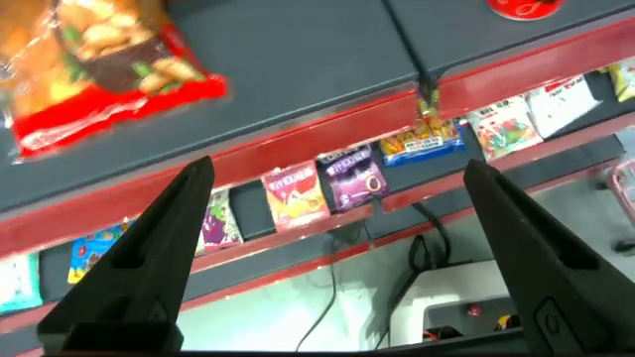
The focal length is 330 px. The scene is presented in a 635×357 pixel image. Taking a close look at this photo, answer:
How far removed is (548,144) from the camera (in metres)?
0.669

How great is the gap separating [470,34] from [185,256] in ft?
0.914

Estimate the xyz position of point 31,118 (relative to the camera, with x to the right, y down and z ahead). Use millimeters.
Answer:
(-226, -55, 254)

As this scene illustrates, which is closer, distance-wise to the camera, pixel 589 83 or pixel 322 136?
pixel 322 136

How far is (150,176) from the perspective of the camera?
10.11 inches

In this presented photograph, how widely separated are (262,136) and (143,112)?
103mm

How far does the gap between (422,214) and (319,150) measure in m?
0.840

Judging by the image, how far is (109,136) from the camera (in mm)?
268

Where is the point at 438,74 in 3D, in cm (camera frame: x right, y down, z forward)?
(9.7, -9.1, 26.1)

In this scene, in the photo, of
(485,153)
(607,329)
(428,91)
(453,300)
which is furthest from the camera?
(453,300)

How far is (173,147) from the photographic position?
25.9cm

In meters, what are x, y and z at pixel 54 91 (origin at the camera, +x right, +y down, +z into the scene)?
(-0.198, -0.073, 0.242)

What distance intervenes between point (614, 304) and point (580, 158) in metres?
1.256

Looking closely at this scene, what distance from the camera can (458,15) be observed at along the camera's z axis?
10.72 inches

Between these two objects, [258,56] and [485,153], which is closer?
[258,56]

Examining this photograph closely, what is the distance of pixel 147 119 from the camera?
269 mm

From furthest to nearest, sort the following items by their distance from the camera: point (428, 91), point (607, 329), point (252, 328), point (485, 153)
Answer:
point (252, 328), point (485, 153), point (428, 91), point (607, 329)

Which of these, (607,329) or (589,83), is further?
(589,83)

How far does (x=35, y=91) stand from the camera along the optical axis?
0.242 m

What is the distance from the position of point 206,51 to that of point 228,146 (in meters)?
0.095

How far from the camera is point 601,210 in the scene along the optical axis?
3.655ft

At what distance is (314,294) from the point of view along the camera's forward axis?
106.6cm

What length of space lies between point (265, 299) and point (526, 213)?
1.061m
